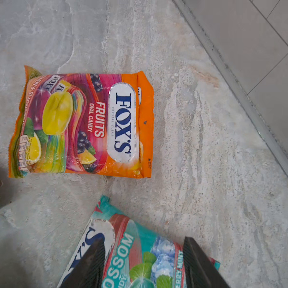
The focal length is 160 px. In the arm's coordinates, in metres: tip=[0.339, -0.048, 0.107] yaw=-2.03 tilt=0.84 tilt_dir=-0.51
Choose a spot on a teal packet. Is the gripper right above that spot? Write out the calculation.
Teal packet: pixel (140, 264)
Where the gripper would land: (137, 237)
Error right in the image ≈ 0.003 m
Error up in the image ≈ -0.022 m
Image right, in the arm's axes = (cos(yaw), sin(yaw)) = (cos(-2.03), sin(-2.03)) = (-0.443, -0.896)
Image up, in the arm's axes = (-sin(yaw), cos(yaw)) = (0.896, -0.443)
Move = error right · image right + error up · image up = 0.003 · (-0.443, -0.896) + (-0.022) · (0.896, -0.443) = (-0.021, 0.007) m
Target = tip + move = (0.339, -0.048) + (-0.021, 0.007) = (0.318, -0.041) m
Length of the move = √((-0.021)² + 0.007²) = 0.022 m
Lined up (within 0.02 m)? 0.022 ≥ 0.02, so no
